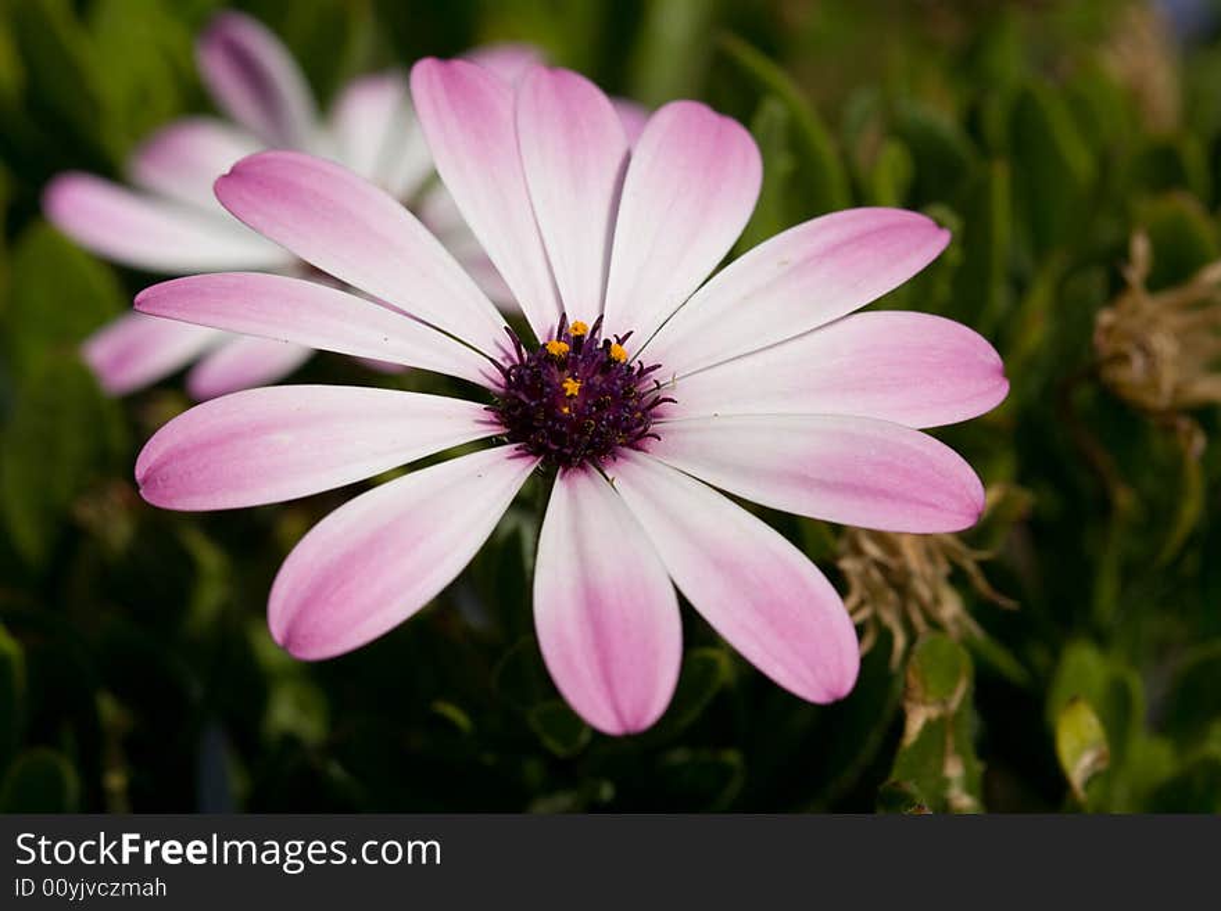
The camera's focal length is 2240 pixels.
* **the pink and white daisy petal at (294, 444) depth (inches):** 6
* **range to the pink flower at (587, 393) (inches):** 7
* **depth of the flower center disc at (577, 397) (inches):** 7
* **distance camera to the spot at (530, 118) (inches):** 7
